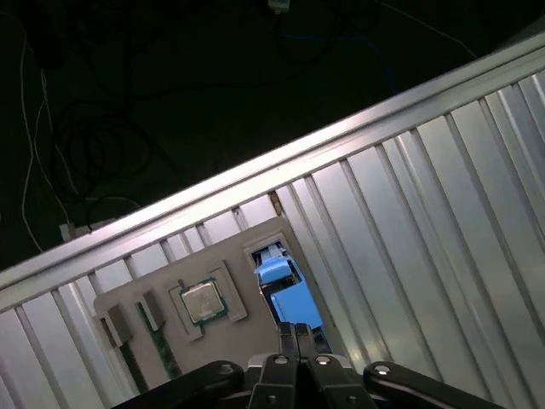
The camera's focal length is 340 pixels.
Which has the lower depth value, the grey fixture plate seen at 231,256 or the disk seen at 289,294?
the disk
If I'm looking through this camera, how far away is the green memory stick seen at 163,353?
31.1 centimetres
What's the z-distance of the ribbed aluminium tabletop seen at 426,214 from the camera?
34.6 centimetres
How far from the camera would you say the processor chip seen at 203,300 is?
31.8 centimetres
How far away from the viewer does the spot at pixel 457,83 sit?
34.4 centimetres
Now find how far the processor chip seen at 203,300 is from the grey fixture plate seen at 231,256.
4.8 centimetres
